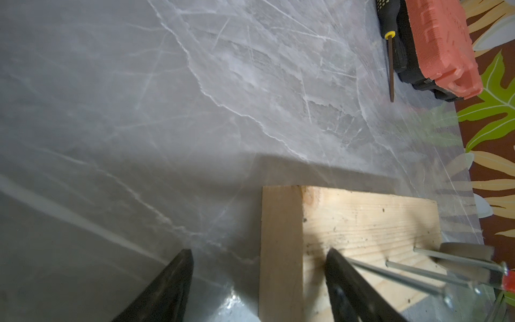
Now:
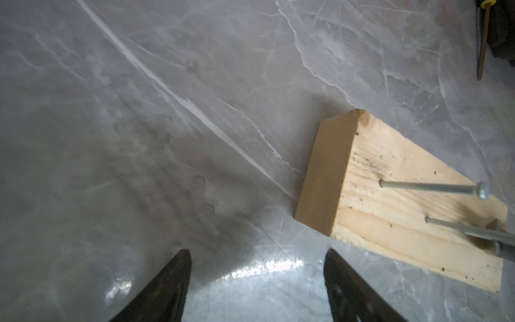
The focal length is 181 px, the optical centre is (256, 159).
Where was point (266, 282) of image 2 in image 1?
out of view
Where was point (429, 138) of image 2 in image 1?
[357, 162]
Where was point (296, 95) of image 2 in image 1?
[192, 132]
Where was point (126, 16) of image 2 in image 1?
out of view
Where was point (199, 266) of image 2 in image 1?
out of view
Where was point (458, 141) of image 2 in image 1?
[382, 160]
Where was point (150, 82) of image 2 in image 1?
out of view
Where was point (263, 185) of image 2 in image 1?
[140, 271]
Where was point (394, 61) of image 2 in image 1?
[314, 86]
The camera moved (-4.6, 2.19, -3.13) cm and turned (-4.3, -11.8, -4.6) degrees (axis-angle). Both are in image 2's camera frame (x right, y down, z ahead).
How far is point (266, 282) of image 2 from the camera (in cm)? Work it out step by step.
Match in image 1: out of view, so can't triangulate
Depth by eye ≈ 13.0 cm
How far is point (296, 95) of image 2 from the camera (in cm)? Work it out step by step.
Match in image 1: (192, 132)
Lens distortion: small
With the camera's turn undone = (192, 132) rotated by (4.3, 11.8, 4.6) degrees = (234, 116)
Parallax in x = 234 - 296 = -62 px
Pixels from centre = 234 - 256 = -22 px
Depth = (focal length · move right - pixels from centre · move ahead) / parallax = (181 · (-4.6) - (-22) · (-3.13)) / (-62) = (-832.6 - 68.86) / (-62) = -901.46 / (-62) = 14.5 cm
